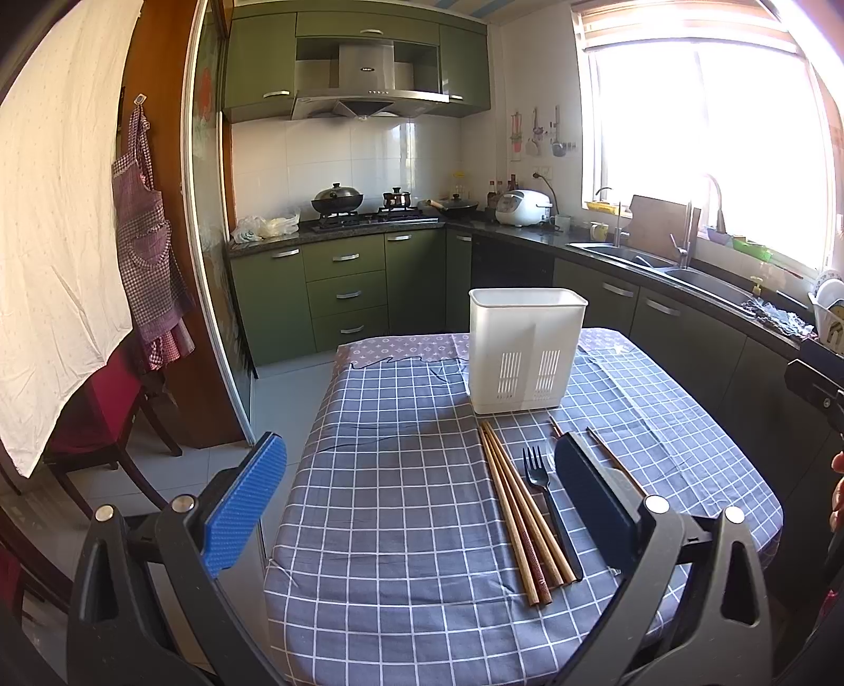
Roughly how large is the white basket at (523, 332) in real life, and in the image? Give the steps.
Real span ≈ 16.4 cm
Edge pixels: (527, 409), (528, 288)
Span in the image = sqrt((528 - 527)^2 + (409 - 288)^2) = 121 px
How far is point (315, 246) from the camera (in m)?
1.63
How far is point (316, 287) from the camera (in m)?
1.73
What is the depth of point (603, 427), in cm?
38.4
